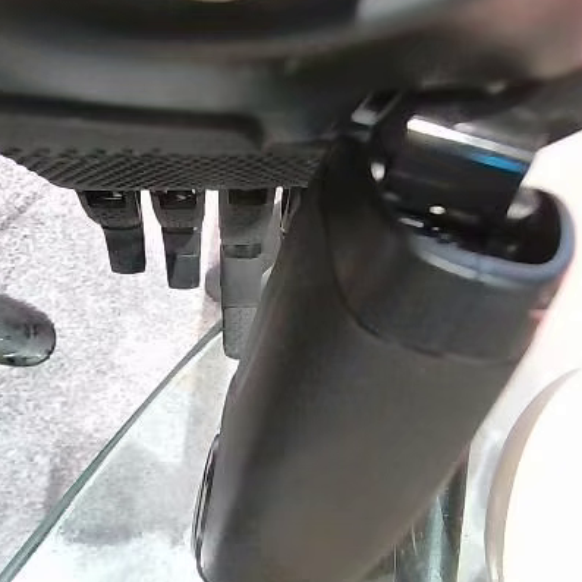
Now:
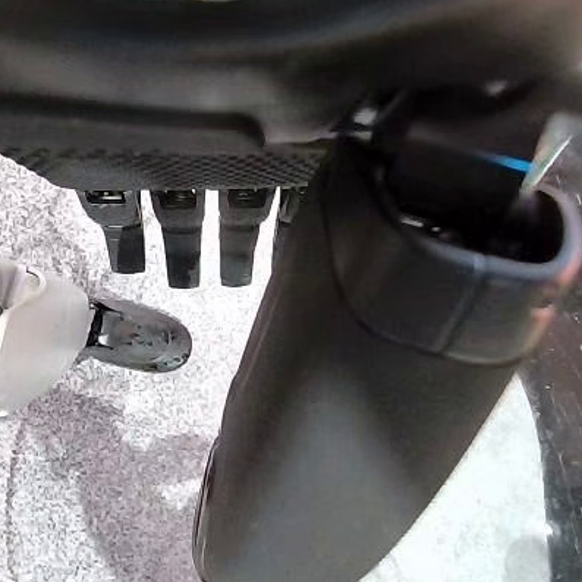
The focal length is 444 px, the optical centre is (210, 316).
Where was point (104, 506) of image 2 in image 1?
out of view
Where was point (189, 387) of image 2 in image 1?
[50, 384]
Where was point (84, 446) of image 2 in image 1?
out of view
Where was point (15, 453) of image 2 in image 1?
out of view
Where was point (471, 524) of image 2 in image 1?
hidden
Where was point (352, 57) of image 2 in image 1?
on the gripper
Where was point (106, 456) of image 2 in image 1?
out of view
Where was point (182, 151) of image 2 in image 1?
on the gripper
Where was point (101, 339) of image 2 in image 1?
out of view
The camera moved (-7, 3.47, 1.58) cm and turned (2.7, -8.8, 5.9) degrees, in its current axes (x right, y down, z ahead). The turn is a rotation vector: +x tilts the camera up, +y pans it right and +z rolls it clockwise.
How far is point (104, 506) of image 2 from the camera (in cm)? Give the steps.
In image 1: out of view, so can't triangulate
Estimated depth ≈ 47.9 cm
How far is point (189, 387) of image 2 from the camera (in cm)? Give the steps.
In image 1: (50, 384)
Lens distortion: small
Without the rotation = (50, 384) rotated by (-2.7, 8.8, -5.9) degrees = (131, 415)
Shift in x = 131 - 189 = -58 px
Pixels from centre = 131 - 210 = -79 px
Depth = (focal length · move right - pixels from centre · move ahead) / shift = (444 · (-7) - (-79) · 1.58) / (-58) = (-3108 - (-124.82)) / (-58) = -2983.18 / (-58) = 51.4 cm
